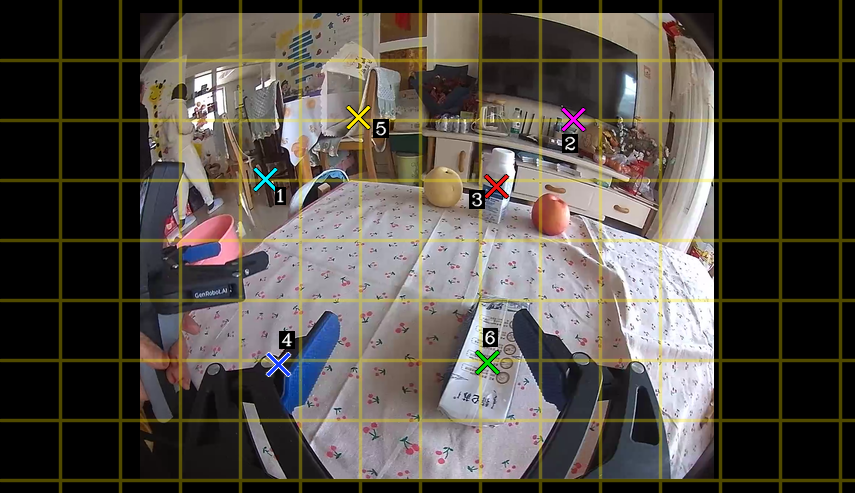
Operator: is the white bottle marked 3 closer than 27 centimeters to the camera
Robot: no
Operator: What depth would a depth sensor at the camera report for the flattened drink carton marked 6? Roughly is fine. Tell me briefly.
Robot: About 17 centimeters.
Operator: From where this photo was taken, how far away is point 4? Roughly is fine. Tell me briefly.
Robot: Close to 6 centimeters.
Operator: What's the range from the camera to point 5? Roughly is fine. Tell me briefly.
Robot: Close to 122 centimeters.
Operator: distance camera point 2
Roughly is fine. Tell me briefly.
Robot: 119 centimeters from the camera.
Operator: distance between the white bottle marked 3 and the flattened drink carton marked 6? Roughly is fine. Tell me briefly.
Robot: roughly 30 centimeters
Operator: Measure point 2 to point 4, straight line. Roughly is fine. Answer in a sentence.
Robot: I'd say 185 centimeters.
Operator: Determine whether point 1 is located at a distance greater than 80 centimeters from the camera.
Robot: yes
